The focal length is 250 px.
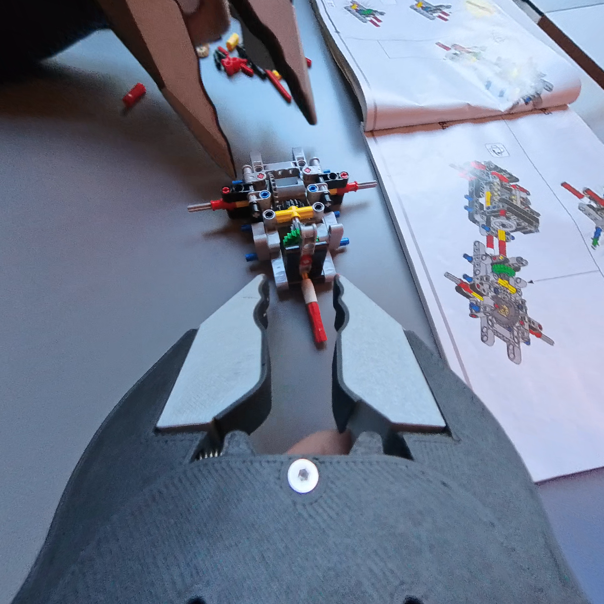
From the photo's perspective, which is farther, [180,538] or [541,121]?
[541,121]

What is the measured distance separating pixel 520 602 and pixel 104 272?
0.735 ft

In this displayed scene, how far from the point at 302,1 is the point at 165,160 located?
0.27 meters

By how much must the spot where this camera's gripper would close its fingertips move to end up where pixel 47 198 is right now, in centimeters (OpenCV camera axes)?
(-19.4, -6.5, 4.0)

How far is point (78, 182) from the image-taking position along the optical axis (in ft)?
0.65

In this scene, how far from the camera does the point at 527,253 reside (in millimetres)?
177

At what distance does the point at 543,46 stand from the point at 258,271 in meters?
0.34

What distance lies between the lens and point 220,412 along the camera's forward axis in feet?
0.21

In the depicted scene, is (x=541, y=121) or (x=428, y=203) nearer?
(x=428, y=203)

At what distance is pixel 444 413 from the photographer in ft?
0.22

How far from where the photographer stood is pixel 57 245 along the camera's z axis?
0.18 m

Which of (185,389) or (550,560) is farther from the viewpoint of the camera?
(185,389)

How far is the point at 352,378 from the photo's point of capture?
7.5cm

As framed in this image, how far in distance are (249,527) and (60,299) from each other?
0.647 feet

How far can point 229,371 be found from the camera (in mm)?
77

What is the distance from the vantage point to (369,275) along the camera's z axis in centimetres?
17.4

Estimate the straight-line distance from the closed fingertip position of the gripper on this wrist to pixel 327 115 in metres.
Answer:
0.17

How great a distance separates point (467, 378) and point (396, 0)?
1.336 feet

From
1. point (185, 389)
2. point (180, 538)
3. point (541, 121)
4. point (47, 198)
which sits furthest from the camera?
point (541, 121)

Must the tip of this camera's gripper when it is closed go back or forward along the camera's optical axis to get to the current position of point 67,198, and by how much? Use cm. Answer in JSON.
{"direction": "forward", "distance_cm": 4.1}

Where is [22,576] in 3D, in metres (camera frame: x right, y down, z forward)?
(-0.130, 0.128, 0.118)

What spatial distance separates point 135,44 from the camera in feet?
0.45

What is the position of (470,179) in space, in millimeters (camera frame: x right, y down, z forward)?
(131, -95, 198)

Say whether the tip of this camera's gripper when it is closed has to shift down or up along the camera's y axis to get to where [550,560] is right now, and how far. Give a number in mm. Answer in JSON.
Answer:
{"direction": "down", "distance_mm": 58}

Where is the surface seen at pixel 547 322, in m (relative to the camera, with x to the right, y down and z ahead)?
(0.155, 0.013, 0.160)

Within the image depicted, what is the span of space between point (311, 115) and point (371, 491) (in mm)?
232

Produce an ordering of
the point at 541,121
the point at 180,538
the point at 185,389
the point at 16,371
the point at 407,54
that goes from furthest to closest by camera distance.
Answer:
the point at 407,54
the point at 541,121
the point at 16,371
the point at 185,389
the point at 180,538
